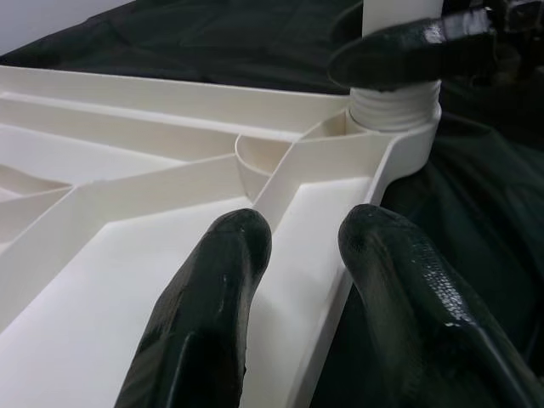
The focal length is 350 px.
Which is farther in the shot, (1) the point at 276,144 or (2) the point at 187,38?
(2) the point at 187,38

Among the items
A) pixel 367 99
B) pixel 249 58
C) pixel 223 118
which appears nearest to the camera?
pixel 367 99

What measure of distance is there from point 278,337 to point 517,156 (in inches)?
6.20

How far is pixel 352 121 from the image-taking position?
0.186 meters

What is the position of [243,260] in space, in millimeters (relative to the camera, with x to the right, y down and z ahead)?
(-6, 12, 72)

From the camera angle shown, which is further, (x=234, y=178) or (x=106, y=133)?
(x=106, y=133)

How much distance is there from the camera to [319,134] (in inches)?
7.61

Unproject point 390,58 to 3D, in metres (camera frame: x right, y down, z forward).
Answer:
(0.049, -0.061, 0.144)

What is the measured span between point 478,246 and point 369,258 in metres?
0.105

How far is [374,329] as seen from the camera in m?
0.074

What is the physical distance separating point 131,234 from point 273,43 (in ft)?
0.744

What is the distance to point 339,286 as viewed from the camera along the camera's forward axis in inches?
4.70

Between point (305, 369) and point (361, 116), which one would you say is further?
point (361, 116)

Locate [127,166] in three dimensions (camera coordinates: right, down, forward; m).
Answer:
(-0.103, -0.027, 0.243)

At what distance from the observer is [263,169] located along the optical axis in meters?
0.207

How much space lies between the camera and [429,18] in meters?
0.137

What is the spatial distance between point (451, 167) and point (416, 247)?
139mm

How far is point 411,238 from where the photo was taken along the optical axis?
0.071 meters

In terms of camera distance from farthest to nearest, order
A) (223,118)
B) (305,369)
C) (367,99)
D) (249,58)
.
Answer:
(249,58) → (223,118) → (367,99) → (305,369)

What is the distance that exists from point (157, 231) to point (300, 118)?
0.350ft

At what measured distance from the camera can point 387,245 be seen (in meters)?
0.071

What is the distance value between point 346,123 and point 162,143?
12.7cm

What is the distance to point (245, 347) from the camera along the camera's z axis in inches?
2.76
